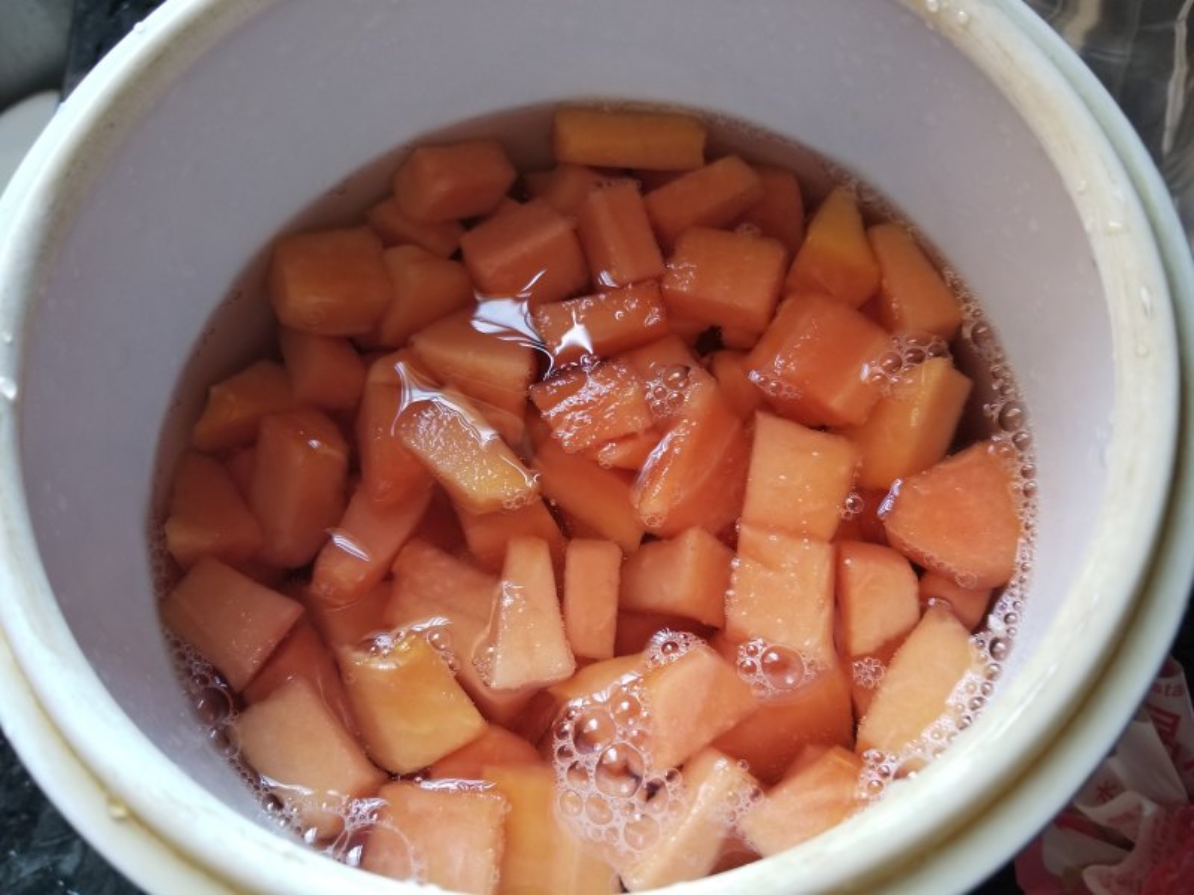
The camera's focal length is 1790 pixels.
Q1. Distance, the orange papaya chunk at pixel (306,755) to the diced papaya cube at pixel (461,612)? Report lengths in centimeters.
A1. I'd say 4.0 centimeters.

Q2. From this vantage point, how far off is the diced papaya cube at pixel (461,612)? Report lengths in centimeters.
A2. That's 33.8 centimeters.

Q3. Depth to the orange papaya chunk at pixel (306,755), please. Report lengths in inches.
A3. Approximately 12.6 inches.

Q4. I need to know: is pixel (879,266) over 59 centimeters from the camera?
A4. No.

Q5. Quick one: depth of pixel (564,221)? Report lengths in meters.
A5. That's 0.361 meters.

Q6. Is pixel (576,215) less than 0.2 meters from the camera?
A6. No.

